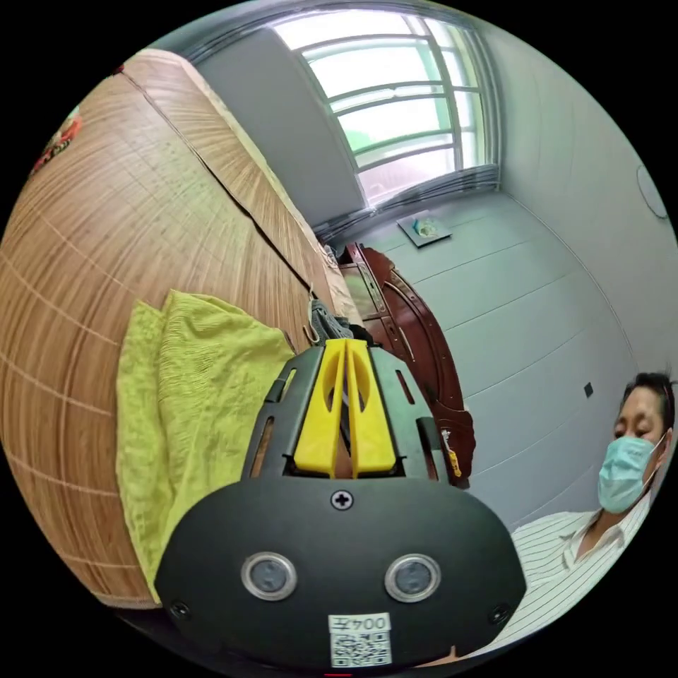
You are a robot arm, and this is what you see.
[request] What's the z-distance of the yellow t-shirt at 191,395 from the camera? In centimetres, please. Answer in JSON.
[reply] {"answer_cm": 20.1}
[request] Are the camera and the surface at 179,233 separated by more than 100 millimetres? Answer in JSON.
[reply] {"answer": true}
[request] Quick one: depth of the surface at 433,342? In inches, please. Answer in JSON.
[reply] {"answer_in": 65.5}
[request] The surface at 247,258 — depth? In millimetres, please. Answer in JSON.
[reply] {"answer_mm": 482}
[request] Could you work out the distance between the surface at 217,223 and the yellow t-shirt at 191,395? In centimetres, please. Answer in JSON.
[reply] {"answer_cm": 42.4}
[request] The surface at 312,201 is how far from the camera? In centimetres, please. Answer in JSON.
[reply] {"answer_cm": 205.6}
